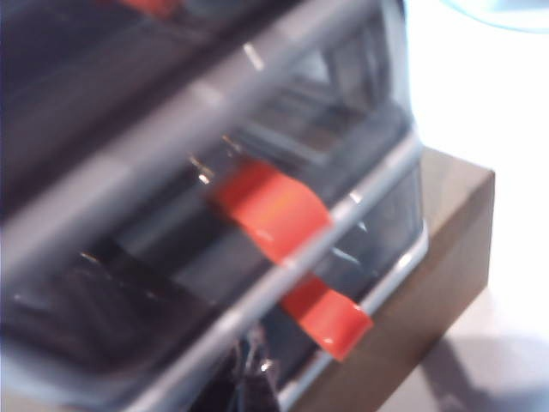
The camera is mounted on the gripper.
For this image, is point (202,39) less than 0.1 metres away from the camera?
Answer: yes
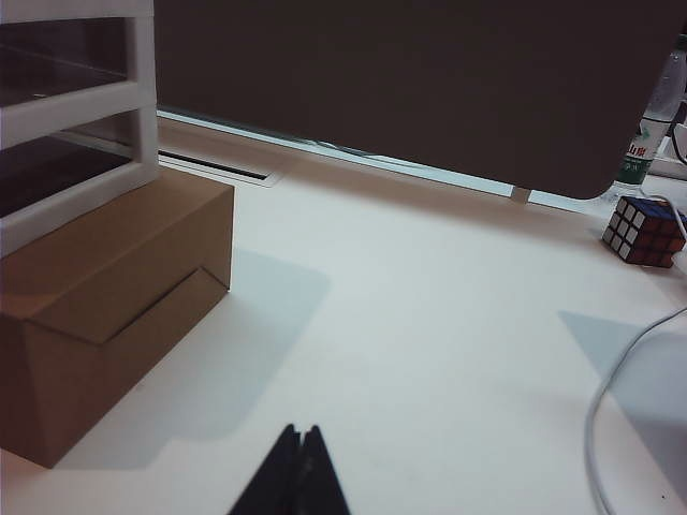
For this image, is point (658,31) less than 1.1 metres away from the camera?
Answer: yes
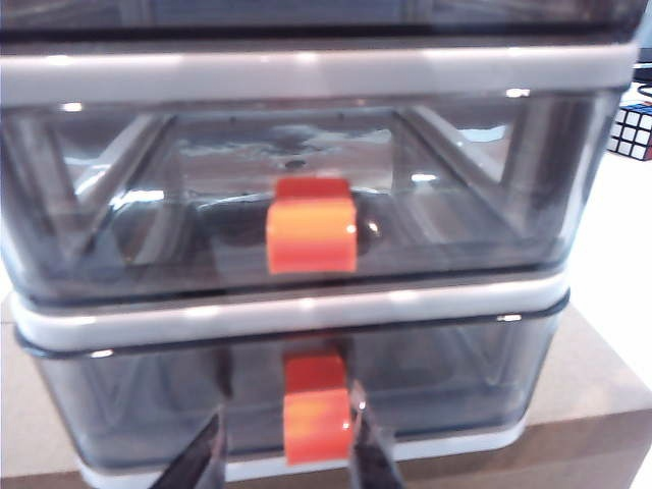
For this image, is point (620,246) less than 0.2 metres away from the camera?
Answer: no
